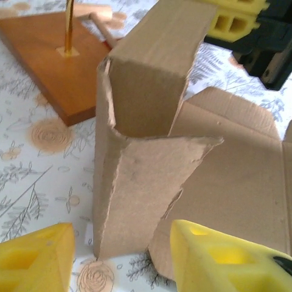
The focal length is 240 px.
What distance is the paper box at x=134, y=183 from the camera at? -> 4.2 inches
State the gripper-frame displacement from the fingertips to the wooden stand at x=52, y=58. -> 3.4 inches to the left, 1.6 inches up, 9.8 inches forward
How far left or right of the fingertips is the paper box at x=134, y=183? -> 0.2 inches to the right
